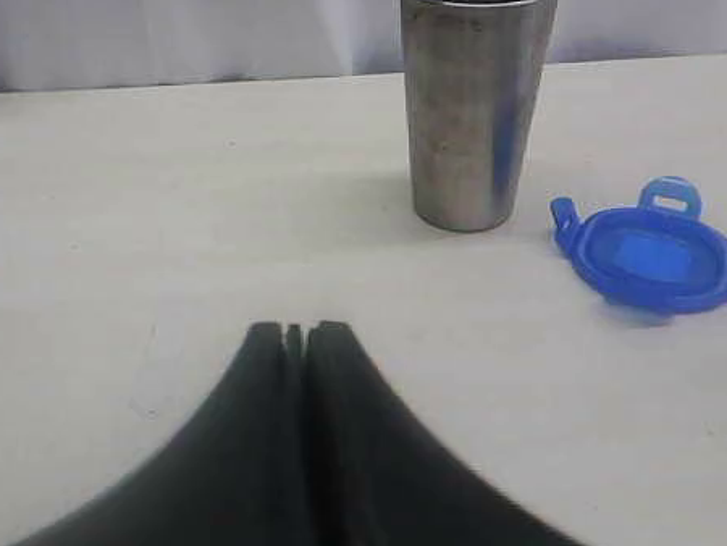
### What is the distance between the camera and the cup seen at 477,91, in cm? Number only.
41.7

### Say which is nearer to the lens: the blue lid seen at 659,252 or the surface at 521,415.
surface at 521,415

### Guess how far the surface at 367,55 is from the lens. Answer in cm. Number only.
66.6

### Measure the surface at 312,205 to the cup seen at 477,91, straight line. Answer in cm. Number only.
13.7

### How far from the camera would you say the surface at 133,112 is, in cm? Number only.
62.0

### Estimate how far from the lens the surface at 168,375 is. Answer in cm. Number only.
38.4

